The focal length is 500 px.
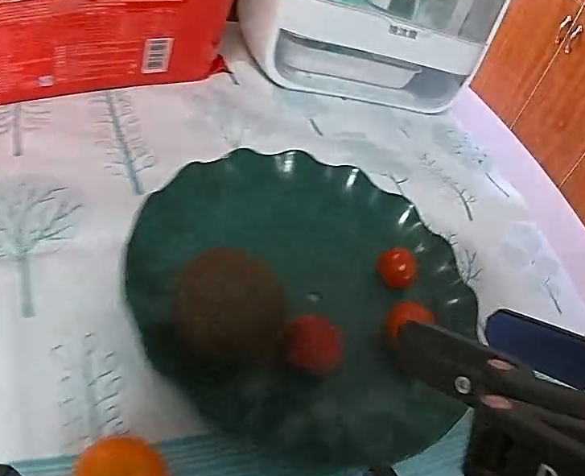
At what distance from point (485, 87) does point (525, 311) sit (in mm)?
2025

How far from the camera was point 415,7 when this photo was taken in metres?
0.457

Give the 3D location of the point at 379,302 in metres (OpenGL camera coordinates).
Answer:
(0.061, -0.043, -0.339)

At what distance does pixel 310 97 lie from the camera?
51.6 cm

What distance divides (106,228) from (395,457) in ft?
0.769

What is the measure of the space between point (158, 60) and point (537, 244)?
41.1 centimetres

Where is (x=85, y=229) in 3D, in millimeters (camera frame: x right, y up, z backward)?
(-138, 9, -315)

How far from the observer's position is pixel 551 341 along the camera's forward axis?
0.172 meters

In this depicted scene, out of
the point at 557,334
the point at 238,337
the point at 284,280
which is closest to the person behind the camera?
the point at 557,334

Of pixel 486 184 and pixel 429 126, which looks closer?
pixel 486 184

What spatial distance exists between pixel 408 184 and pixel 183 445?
1.048ft

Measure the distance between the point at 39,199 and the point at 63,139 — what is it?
7.4 centimetres

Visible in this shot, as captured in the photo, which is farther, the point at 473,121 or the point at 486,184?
the point at 473,121

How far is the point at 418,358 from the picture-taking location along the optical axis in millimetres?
158

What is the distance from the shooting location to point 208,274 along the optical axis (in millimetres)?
251

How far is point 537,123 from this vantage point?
6.274ft

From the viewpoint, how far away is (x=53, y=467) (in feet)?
0.681

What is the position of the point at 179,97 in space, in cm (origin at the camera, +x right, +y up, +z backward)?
(-10.1, 13.7, -45.1)

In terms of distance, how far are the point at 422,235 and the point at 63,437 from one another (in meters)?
0.289

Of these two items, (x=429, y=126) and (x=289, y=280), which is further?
(x=429, y=126)

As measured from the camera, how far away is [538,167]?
607 mm

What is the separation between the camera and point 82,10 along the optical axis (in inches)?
13.71

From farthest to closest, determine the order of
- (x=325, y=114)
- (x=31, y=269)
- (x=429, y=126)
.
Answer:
(x=429, y=126)
(x=325, y=114)
(x=31, y=269)
